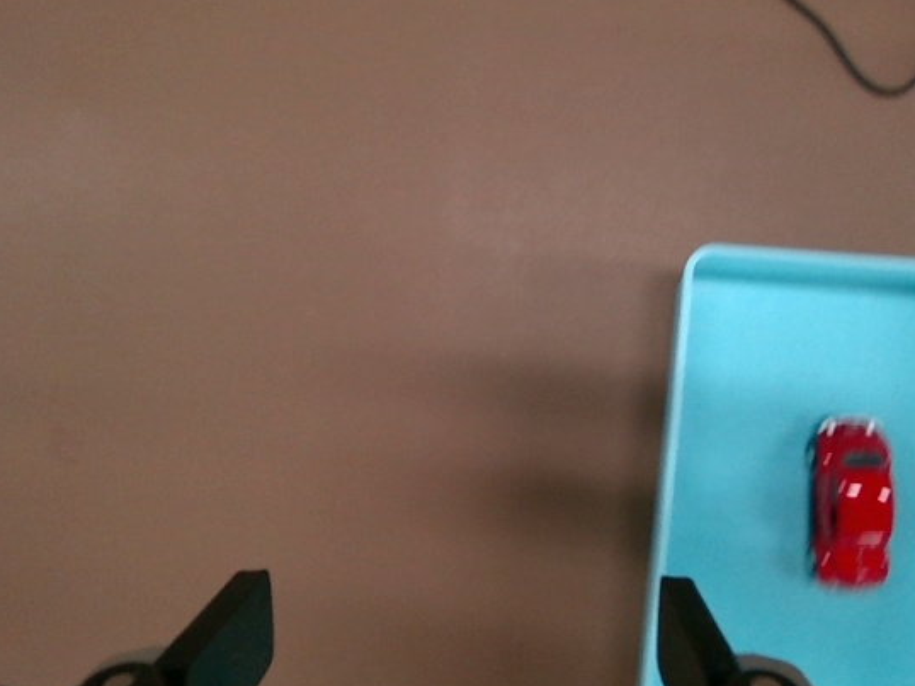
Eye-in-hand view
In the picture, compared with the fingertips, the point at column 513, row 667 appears lower.
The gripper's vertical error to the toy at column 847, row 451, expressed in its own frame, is 1.2 inches down.
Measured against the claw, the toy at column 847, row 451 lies right.
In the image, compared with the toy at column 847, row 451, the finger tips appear lower.
